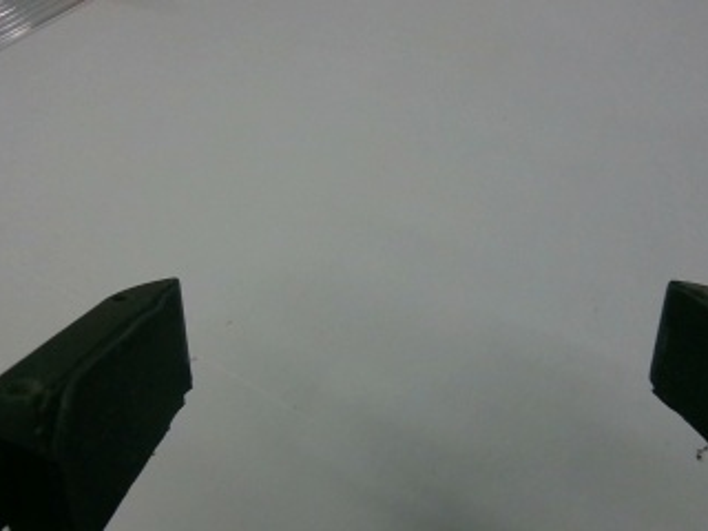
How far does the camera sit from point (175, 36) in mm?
320

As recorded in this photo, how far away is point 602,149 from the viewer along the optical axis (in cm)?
21.7

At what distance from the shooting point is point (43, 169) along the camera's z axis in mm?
245

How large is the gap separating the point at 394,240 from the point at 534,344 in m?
0.07

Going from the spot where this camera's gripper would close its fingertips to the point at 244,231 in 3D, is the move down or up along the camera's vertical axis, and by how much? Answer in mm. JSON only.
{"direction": "up", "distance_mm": 21}

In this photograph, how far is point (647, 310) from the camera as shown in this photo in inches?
6.49

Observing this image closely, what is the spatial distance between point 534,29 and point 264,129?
0.18m

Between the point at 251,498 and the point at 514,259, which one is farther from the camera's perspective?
the point at 514,259

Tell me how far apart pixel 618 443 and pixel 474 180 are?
12.0cm

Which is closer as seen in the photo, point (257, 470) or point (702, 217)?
point (257, 470)

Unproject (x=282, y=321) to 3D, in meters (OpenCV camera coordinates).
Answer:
(-0.026, 0.021, 0.178)

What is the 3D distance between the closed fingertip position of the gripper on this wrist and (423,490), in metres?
0.06

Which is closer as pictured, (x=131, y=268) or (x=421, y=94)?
(x=131, y=268)

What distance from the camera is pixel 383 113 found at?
249mm

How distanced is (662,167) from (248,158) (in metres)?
0.19

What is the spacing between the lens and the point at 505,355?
160 mm

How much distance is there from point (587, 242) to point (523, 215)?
2.7 centimetres

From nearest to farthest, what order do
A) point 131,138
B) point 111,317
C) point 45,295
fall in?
point 111,317
point 45,295
point 131,138

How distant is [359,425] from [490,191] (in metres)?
0.12

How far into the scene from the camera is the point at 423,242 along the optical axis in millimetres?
194

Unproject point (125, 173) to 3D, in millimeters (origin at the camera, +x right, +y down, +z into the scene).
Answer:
(-111, -45, 238)

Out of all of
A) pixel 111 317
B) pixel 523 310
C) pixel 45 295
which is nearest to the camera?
pixel 111 317

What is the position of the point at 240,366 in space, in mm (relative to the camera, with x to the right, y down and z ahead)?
(-39, 35, 168)

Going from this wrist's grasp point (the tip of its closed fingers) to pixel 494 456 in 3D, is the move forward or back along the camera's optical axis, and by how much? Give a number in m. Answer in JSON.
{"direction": "forward", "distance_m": 0.029}

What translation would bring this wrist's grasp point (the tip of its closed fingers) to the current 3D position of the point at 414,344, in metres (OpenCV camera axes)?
(0.007, 0.021, 0.054)

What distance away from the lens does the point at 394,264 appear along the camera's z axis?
7.43 inches

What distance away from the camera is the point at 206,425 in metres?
0.16
